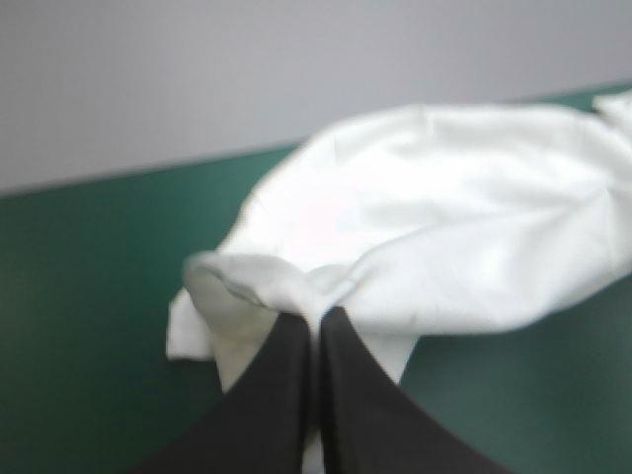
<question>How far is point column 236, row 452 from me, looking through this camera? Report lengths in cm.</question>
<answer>approximately 6 centimetres</answer>
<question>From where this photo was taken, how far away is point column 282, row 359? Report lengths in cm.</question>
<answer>approximately 9 centimetres</answer>
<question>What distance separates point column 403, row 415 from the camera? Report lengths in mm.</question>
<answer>approximately 73 millimetres</answer>
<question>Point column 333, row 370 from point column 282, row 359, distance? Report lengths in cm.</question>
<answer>approximately 1 centimetre</answer>
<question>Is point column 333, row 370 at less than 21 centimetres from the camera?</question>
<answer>yes</answer>
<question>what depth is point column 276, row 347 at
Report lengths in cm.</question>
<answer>approximately 9 centimetres</answer>
